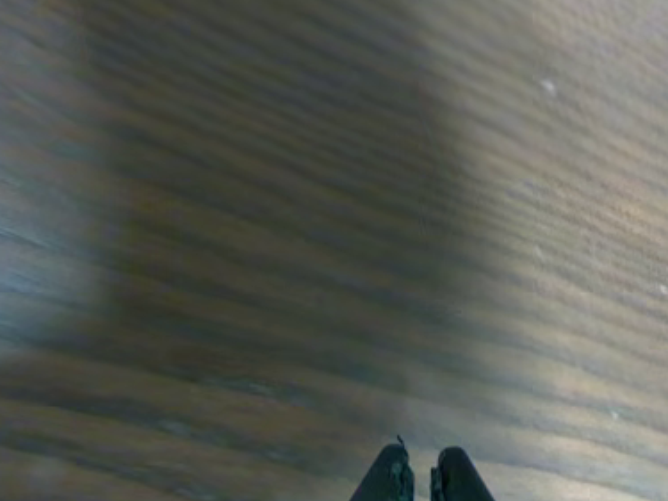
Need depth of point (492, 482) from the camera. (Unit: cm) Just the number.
12.0
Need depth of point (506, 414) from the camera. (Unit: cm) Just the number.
12.2
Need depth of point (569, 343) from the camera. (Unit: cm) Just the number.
12.8
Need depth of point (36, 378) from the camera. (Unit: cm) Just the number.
9.6
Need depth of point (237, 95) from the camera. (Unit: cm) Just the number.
10.7
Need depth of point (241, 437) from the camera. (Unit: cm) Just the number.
10.5
